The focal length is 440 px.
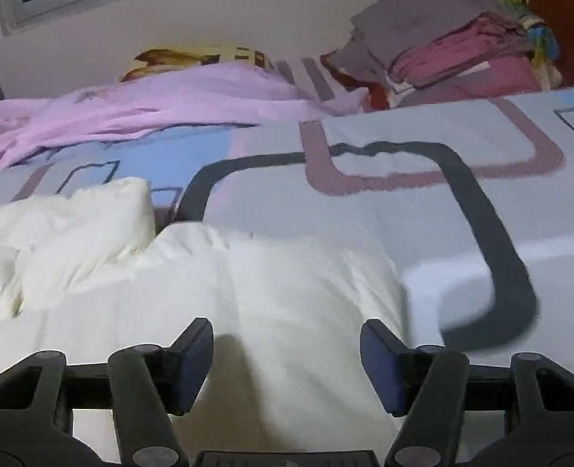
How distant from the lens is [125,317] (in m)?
0.25

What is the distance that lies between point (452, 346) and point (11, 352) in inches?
10.58

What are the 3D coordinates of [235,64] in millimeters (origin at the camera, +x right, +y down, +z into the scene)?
(-99, -326, 821)

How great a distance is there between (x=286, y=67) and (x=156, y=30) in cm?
54.2

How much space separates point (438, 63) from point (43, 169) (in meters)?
0.99

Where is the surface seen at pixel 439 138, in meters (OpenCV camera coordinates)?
(0.153, -0.094, 0.423)

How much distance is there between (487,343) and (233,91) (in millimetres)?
595

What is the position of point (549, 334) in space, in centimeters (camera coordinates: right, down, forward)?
(15.2, 5.9, 22.4)

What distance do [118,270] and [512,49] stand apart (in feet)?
3.89

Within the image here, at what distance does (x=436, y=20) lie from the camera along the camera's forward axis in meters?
1.14

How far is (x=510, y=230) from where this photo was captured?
0.983 ft

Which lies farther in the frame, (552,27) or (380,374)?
(552,27)

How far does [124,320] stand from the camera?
245 millimetres

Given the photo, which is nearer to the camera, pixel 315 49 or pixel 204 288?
pixel 204 288

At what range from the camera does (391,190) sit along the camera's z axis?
1.182 ft

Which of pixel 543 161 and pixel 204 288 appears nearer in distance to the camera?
pixel 204 288

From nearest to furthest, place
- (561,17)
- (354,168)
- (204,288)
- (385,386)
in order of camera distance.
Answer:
(385,386) → (204,288) → (354,168) → (561,17)

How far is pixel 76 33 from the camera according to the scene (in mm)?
1540

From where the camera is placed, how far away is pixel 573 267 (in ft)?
0.85

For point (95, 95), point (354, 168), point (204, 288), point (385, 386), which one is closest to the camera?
point (385, 386)

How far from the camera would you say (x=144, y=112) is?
0.63 m

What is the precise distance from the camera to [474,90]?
105.1 centimetres

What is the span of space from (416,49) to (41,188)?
102.5cm
